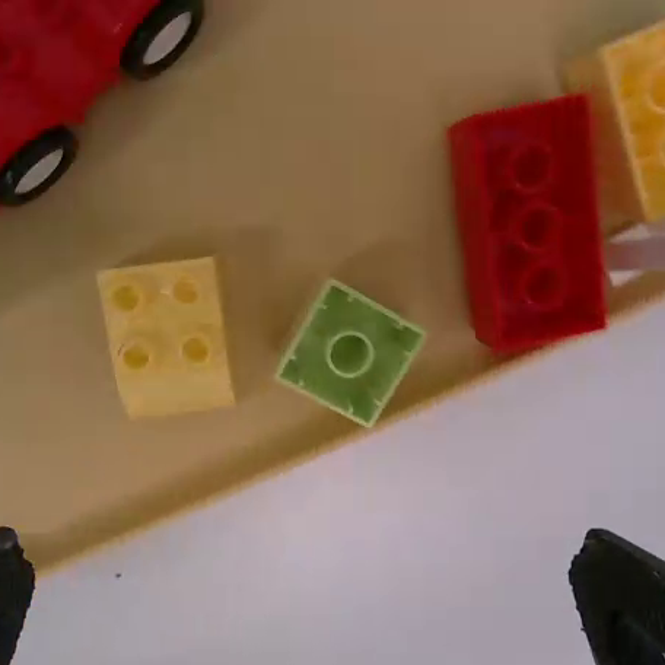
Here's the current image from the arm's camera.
On which side should I place a label so it sits over the red block located at (533,225), left or right?
right

Sharing only one half of the picture, left or right, which half would mostly leave out the pale yellow block located at (166,337)?
right

To bring the small green block located at (349,353) toward the pale yellow block located at (166,337), should the gripper drag it rightward in the image?
no

Working right-to-left across the frame, which of the small green block located at (349,353) and the red block located at (533,225) gets handled last, the small green block located at (349,353) or the red block located at (533,225)?
the small green block

